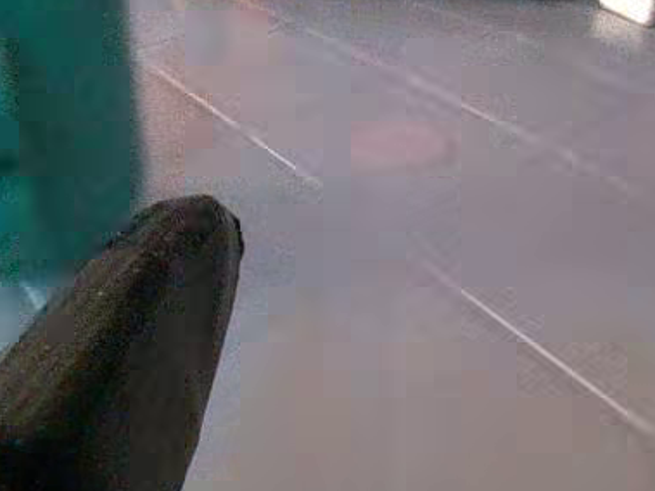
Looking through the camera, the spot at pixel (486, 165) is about 28.3 cm away.
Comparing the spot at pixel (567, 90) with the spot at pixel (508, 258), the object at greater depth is the spot at pixel (567, 90).
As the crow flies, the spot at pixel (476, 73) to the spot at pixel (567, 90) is 5.0 cm.
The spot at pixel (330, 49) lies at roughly 39.5 cm from the camera.
